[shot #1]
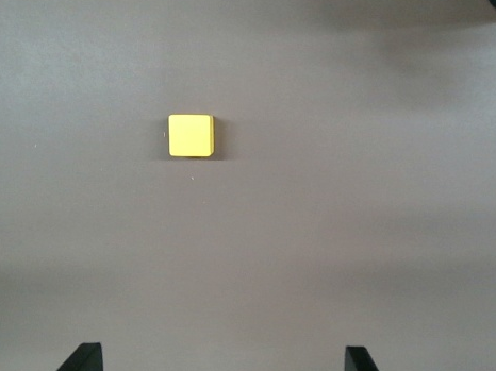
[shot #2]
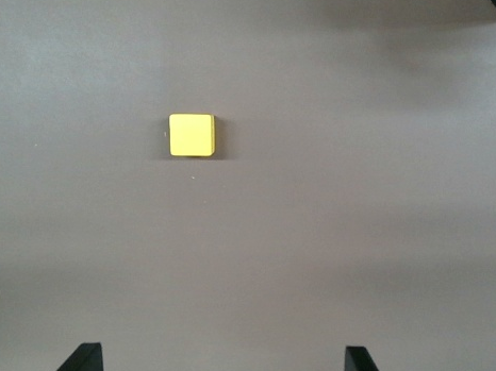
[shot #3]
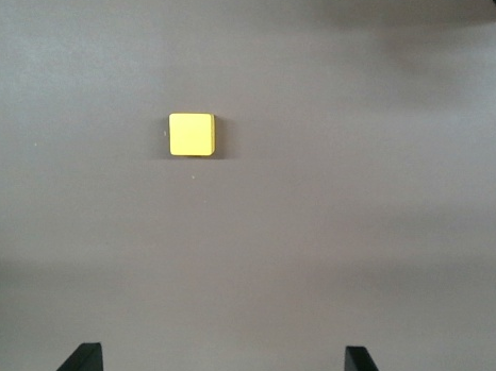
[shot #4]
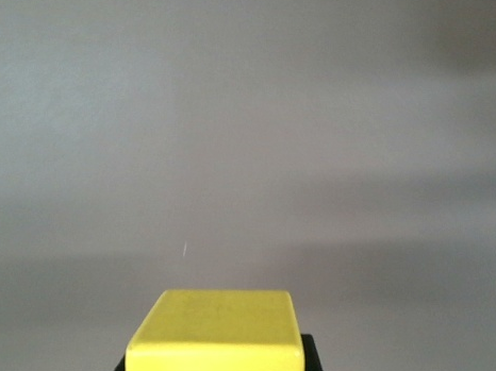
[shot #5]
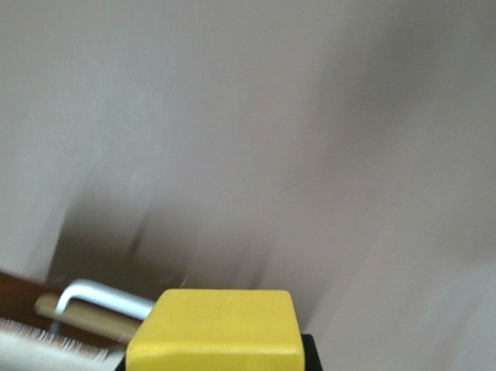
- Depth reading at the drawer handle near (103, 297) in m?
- 0.394 meters
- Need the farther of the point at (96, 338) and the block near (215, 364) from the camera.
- The point at (96, 338)
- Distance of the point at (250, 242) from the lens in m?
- 0.546 meters
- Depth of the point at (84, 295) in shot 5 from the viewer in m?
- 0.390 meters
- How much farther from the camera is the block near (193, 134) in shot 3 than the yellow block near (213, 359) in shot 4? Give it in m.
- 0.376 meters
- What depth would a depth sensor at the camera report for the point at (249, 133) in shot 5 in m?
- 0.508 meters
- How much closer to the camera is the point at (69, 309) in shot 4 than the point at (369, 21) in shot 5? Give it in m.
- 0.129 meters
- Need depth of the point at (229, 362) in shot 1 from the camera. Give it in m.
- 0.600 meters
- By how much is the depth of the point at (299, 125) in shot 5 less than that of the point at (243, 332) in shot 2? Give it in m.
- 0.085 meters
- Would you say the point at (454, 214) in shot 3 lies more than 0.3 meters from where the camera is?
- Yes
